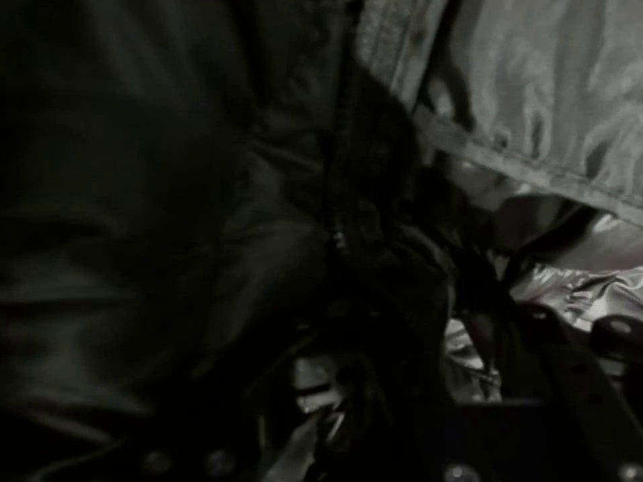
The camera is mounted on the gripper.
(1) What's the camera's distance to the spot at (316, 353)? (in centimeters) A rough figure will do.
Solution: Approximately 11 cm.
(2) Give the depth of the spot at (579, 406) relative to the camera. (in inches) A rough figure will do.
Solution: It's roughly 3 in from the lens.
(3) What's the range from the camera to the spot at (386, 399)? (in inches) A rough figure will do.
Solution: 3 in.
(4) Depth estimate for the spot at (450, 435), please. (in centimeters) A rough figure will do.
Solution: The depth is 8 cm.
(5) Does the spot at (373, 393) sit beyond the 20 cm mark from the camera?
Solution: No.
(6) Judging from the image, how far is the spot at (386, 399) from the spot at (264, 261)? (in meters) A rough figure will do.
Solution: 0.05 m
